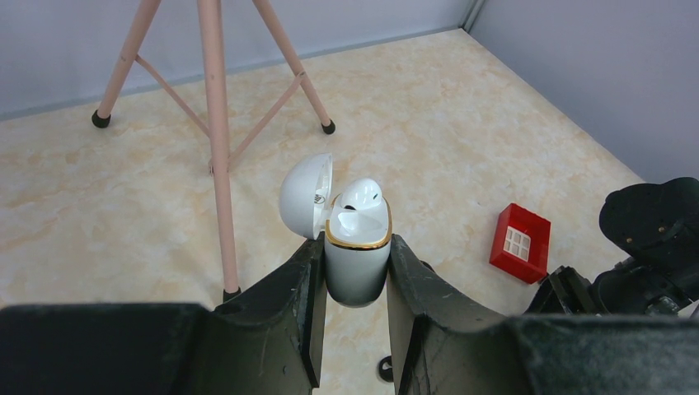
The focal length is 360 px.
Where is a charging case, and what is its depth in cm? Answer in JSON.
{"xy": [358, 230], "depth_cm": 11.3}
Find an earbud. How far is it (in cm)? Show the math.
Position in the image: (363, 197)
Endpoints: (340, 199), (380, 189)
Size in the image = √((380 - 340)² + (199 - 189)²) = 41 px
Physical size ≈ 1.4 cm
Distance from the camera = focal length · physical size / size in the image = 360 · 1.4 / 41 = 12.3 cm
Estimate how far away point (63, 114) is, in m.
0.473
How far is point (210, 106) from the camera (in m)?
0.286
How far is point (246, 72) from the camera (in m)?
0.605
